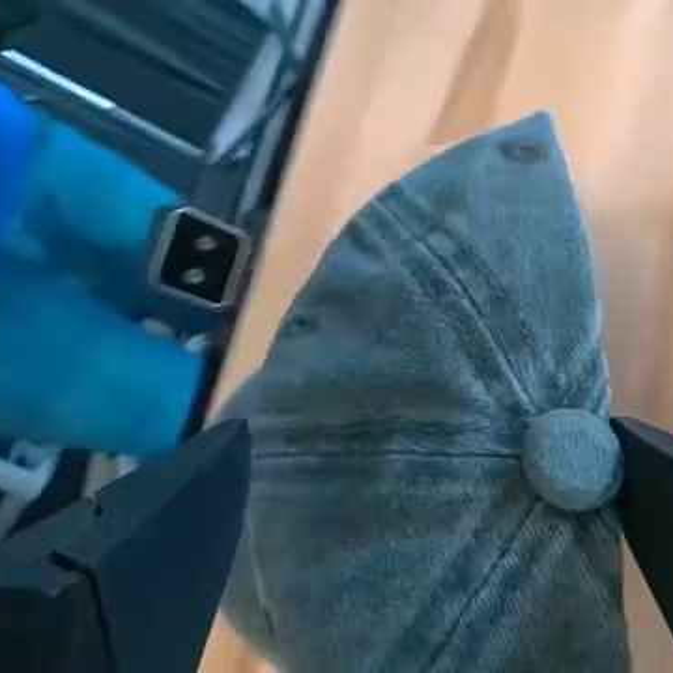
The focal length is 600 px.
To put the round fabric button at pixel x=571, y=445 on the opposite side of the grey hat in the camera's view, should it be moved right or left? left
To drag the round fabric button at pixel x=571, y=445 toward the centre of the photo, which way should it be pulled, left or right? left
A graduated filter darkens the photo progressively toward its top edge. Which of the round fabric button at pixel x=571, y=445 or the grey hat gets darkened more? the round fabric button
